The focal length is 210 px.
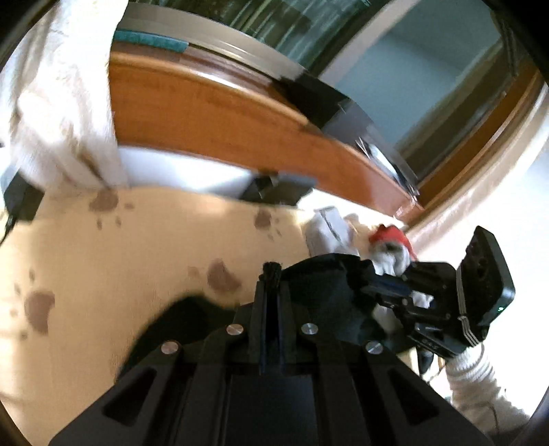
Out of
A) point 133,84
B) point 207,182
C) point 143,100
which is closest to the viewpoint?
point 133,84

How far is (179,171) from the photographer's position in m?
0.259

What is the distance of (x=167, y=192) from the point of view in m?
0.254

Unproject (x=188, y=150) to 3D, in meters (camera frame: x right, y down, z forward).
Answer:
(-0.102, -0.104, 0.237)

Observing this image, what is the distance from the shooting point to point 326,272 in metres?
0.186

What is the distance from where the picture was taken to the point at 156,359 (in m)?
0.055

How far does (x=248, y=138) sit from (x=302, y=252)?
0.650 ft

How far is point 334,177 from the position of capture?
376 millimetres

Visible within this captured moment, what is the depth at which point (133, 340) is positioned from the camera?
0.461 ft

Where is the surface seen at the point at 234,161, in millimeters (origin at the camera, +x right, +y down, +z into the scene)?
(-49, -100, 279)

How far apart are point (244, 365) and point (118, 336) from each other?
151 mm

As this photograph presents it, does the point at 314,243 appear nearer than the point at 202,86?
No

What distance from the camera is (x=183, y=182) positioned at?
10.92 inches

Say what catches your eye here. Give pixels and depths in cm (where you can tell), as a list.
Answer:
- white sleeve (477, 381)
- black garment (326, 292)
- white patterned curtain (58, 96)
- long wooden rail (213, 113): 20.3 cm
- pale folded cloth (326, 230): 38.1 cm
- bed (86, 261)

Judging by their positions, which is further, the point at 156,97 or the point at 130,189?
the point at 130,189

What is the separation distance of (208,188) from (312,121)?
179 mm

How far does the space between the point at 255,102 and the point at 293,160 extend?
12.1cm

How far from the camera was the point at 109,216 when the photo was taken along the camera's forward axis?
0.617ft
